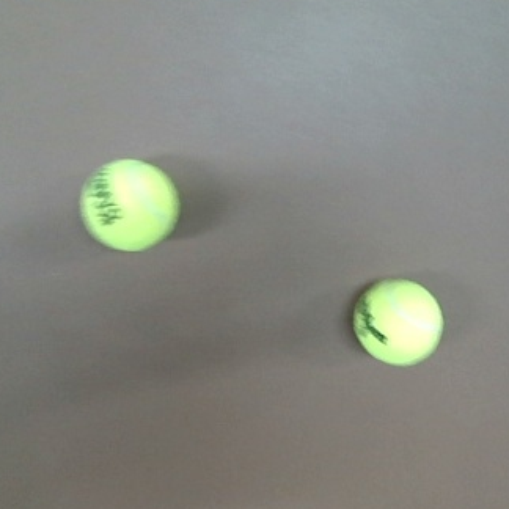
<question>Tell me the width of the ball at <131, 206> in the real world. Use centimetres. Reply in plain English.</question>
<answer>The ball at <131, 206> is approximately 7.2 cm in width.</answer>
